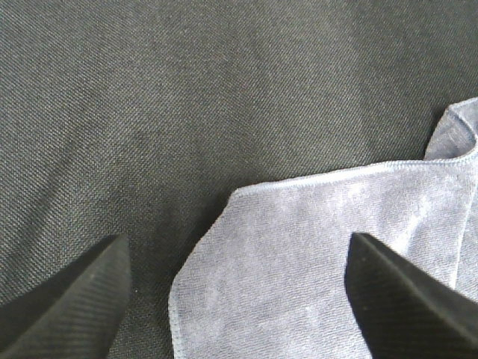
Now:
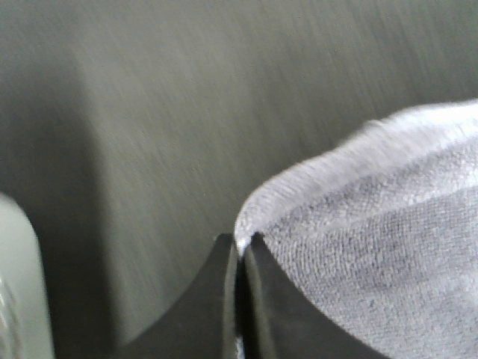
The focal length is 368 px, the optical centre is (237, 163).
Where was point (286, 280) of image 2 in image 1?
on the gripper
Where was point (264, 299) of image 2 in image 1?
on the gripper
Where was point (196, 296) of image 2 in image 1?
on the gripper
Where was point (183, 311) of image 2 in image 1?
on the gripper
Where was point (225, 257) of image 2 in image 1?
on the gripper
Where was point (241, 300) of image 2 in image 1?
on the gripper
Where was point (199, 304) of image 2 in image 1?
on the gripper
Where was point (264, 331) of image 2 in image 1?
on the gripper
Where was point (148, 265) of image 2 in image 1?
out of view
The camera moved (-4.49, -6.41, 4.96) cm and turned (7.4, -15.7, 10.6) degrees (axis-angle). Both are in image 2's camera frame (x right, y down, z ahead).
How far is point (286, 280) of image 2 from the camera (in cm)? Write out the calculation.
Match in image 1: it moves with the camera, so can't triangulate
Estimated depth: about 8.8 cm
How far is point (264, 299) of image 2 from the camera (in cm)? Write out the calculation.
Match in image 1: it moves with the camera, so can't triangulate
Estimated depth: about 7.9 cm
